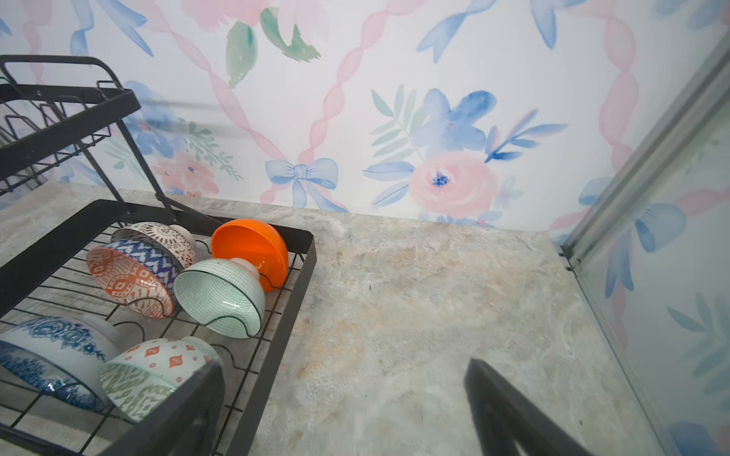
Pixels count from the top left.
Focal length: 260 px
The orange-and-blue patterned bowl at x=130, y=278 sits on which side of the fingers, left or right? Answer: left
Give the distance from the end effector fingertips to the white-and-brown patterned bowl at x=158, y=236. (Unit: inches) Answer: 13.1
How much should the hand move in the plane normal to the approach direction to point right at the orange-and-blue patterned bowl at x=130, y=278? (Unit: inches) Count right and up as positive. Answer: [-12.1, -5.5]
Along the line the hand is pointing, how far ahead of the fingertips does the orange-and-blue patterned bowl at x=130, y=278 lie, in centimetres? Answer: 24.1
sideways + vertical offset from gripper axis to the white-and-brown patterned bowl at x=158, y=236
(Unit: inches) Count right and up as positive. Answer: [-9.2, -2.6]
